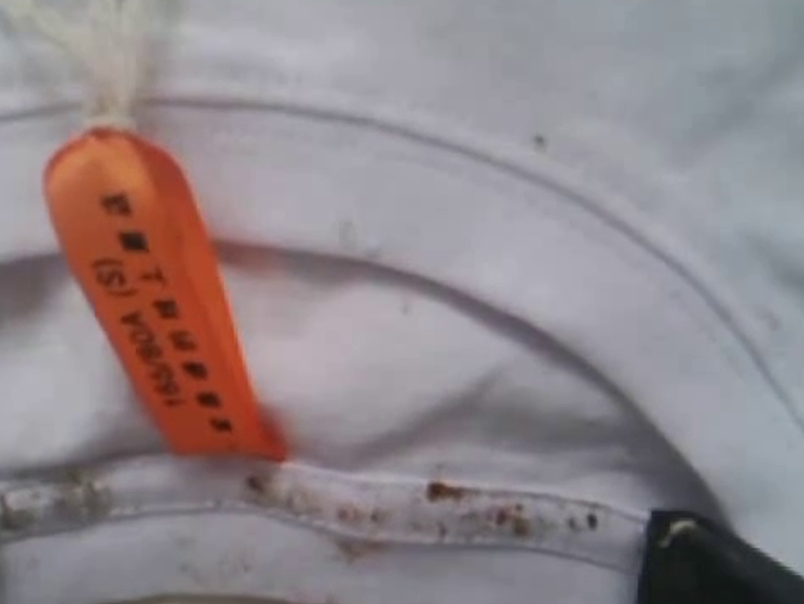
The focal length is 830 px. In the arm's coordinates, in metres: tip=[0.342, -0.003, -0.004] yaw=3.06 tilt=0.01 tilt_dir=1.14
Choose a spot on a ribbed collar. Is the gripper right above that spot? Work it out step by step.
Ribbed collar: at (348, 530)
Spot straight below the gripper: (320, 530)
Error right in the image: about 0.005 m
Error up in the image: about 0.000 m
Image right, in the arm's axes = (cos(yaw), sin(yaw)) = (cos(3.06), sin(3.06)) = (-0.997, 0.082)
Image up, in the arm's axes = (-sin(yaw), cos(yaw)) = (-0.082, -0.997)
Move = error right * image right + error up * image up = 0.005 * (-0.997, 0.082) + 0.000 * (-0.082, -0.997) = (-0.005, 0.000) m
New position = tip + move = (0.342, -0.003) + (-0.005, 0.000) = (0.337, -0.003) m
Distance to move = sqrt((-0.005)^2 + 0.000^2) = 0.005 m
Lined up (within 0.02 m)? 0.005 < 0.02, so yes
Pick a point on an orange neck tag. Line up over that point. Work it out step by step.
Orange neck tag: at (158, 301)
Spot straight below the gripper: (320, 530)
Error right in the image: about -0.020 m
Error up in the image: about 0.039 m
Image right, in the arm's axes = (cos(yaw), sin(yaw)) = (cos(3.06), sin(3.06)) = (-0.997, 0.082)
Image up, in the arm's axes = (-sin(yaw), cos(yaw)) = (-0.082, -0.997)
Move = error right * image right + error up * image up = -0.020 * (-0.997, 0.082) + 0.039 * (-0.082, -0.997) = (0.017, -0.041) m
New position = tip + move = (0.342, -0.003) + (0.017, -0.041) = (0.359, -0.044) m
Distance to move = sqrt(0.017^2 + (-0.041)^2) = 0.044 m
Lined up before the move (within 0.02 m)? 0.044 >= 0.02, so no
